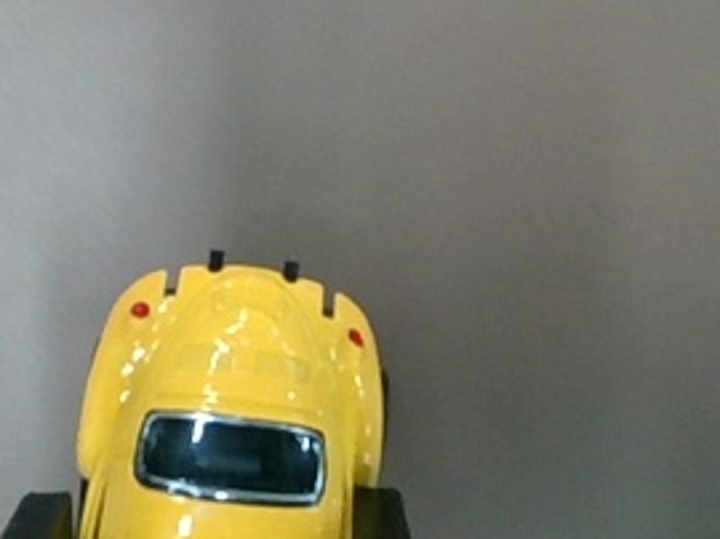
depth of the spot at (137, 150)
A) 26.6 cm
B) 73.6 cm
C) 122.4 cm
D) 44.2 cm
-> A)
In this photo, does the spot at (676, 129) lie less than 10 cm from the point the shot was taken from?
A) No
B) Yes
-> A)
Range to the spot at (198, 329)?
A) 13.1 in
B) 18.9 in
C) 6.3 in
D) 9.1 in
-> C)
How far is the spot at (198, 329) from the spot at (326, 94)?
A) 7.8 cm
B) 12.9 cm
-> B)
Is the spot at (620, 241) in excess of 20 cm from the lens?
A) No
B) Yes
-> B)
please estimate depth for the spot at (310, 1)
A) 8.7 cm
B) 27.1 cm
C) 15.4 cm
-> B)
